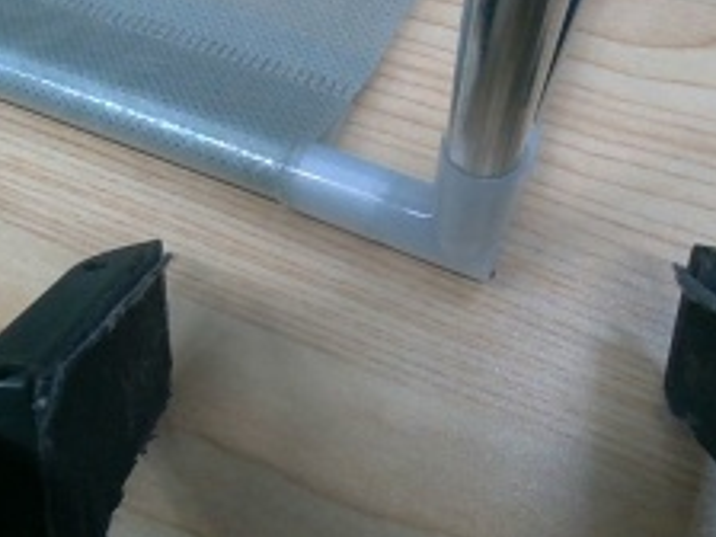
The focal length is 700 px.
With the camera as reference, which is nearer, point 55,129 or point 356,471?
point 356,471

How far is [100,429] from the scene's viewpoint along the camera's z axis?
0.07m

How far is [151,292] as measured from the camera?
0.286 feet

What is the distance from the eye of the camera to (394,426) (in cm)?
10.6

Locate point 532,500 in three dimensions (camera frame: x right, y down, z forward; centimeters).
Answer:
(2.5, 3.4, 10.2)

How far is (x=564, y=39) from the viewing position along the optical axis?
14.1 centimetres

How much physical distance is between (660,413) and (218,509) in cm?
6.8

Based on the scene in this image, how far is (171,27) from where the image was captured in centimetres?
14.0

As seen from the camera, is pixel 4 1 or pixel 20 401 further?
pixel 4 1

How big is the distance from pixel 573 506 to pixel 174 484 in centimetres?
5.8

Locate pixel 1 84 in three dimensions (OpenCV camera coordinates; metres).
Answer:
(-0.066, -0.034, 0.127)

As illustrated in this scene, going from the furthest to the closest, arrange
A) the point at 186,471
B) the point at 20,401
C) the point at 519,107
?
the point at 186,471 → the point at 519,107 → the point at 20,401

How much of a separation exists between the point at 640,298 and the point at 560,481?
0.03 m

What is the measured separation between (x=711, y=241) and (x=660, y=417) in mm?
34

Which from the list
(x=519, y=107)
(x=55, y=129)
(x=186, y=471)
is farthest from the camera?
(x=55, y=129)

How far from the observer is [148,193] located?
0.411ft

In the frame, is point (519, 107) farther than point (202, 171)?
No

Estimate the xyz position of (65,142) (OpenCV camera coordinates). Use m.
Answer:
(-0.056, -0.024, 0.131)

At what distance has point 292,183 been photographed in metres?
0.12

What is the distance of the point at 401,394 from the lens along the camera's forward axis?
0.356ft

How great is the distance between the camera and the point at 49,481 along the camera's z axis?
6.2 cm

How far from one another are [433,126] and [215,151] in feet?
0.14

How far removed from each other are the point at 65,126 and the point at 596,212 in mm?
101
